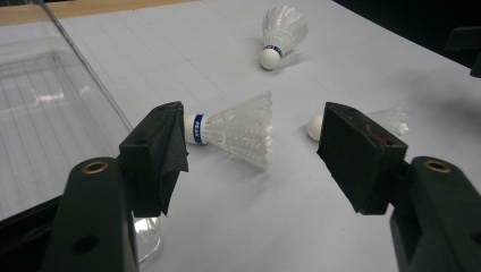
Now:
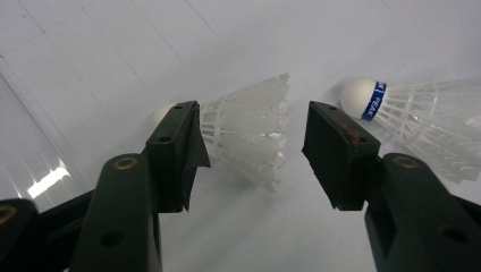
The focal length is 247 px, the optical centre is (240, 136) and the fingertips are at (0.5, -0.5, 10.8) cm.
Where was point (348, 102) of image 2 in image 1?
[312, 131]
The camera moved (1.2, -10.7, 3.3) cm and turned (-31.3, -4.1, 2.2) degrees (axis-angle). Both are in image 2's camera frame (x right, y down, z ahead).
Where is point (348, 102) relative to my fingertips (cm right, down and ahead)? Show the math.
Same point in image 1: (312, 131)
Lens distortion: small
With the camera's turn undone = (312, 131) rotated by (31.3, 4.1, -2.2) degrees = (345, -28)
Shift in y = -28 − 102 = -130 px
Pixels from centre = -28 − 136 = -164 px
Depth = (focal length × move down − pixels from centre × move ahead) ÷ shift = (247 × (-10.7) − (-164) × 3.3) ÷ (-130) = (-2642.9 − (-541.2)) ÷ (-130) = -2101.7 ÷ (-130) = 16.2 cm
Right of the camera = (x − centre x) × depth ÷ focal length = (348 − 240) × 16.2 ÷ 247 = 7.1 cm
Down from the camera = (y − centre y) × depth ÷ focal length = (102 − 136) × 16.2 ÷ 247 = -2.2 cm
Offset = (right, down, depth) − fingertips = (7.1, -2.2, 16.2) − (0.5, -0.5, 10.8) = (6.6, -1.7, 5.4) cm
Would closing now pinch that exact spot? no
